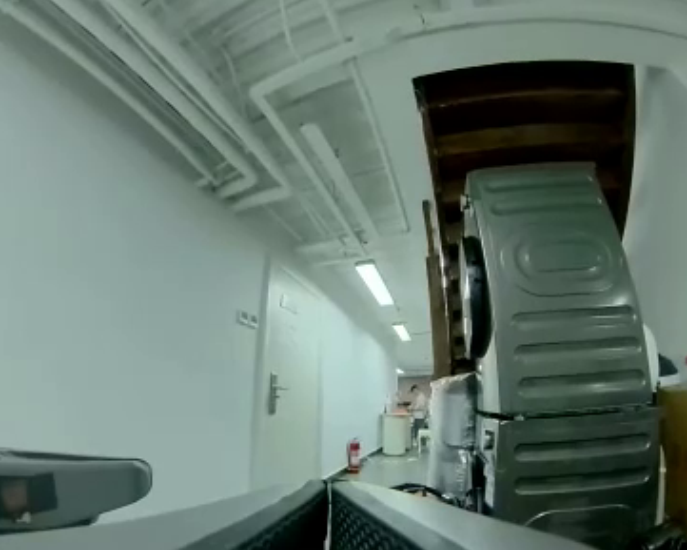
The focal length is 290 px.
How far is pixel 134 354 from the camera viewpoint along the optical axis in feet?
3.62

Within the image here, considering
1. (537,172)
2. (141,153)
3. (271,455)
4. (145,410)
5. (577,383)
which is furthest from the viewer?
(271,455)

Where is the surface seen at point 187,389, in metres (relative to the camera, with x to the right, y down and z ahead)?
(-0.844, 0.586, 1.332)

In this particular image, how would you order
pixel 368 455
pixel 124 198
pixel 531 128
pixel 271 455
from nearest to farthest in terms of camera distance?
pixel 124 198 → pixel 531 128 → pixel 271 455 → pixel 368 455

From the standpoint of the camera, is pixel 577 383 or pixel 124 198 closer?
pixel 577 383

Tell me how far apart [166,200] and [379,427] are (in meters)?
4.42

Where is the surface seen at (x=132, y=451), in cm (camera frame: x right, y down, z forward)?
(-96.6, 75.7, 94.7)

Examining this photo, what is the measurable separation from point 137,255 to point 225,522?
5.017 feet

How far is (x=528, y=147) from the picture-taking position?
145.7cm

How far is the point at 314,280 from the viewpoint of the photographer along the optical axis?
9.802 feet

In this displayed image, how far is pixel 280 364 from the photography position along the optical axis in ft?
7.13

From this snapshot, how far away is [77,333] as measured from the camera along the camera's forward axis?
883mm

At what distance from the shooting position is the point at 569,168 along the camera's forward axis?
0.87 m

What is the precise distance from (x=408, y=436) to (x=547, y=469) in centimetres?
418.3

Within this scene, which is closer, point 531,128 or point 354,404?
point 531,128

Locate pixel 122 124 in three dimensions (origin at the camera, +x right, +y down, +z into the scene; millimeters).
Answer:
(-1110, -831, 1228)

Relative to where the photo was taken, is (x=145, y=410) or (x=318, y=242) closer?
(x=145, y=410)

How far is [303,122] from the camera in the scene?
68.37 inches

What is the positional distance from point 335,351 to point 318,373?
0.53m

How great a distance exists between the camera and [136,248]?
123.1 cm

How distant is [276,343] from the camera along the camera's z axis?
7.157 ft

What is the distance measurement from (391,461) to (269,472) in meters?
2.52

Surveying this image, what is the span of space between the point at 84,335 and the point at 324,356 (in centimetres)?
229.4
